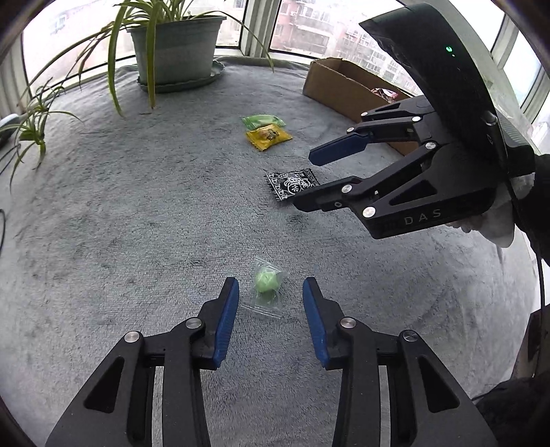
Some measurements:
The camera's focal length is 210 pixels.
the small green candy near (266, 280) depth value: 5.1 inches.
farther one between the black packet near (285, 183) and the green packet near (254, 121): The green packet.
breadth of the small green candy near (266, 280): 0.6 inches.
